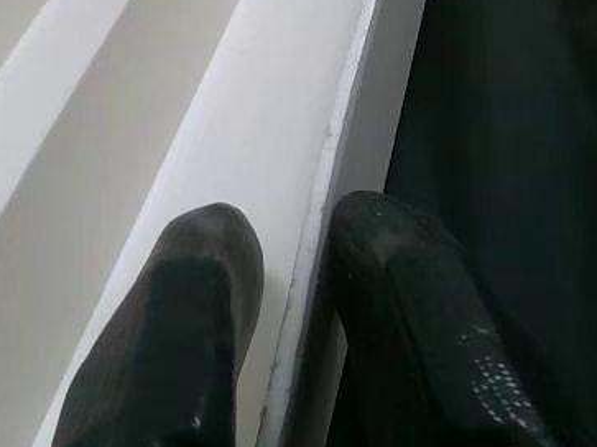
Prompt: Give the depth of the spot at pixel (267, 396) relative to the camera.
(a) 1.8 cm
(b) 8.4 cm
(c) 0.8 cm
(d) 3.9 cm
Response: b

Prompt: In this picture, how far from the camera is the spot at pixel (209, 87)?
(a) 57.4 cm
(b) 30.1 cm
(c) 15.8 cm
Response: c

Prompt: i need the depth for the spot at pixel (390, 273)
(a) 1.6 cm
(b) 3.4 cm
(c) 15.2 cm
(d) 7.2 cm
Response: d

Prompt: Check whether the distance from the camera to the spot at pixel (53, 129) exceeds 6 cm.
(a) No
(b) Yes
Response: b

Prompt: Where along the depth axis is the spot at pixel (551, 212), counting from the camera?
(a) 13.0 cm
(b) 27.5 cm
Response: a

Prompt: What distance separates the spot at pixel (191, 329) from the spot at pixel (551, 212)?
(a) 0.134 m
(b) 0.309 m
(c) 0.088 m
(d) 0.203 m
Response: c

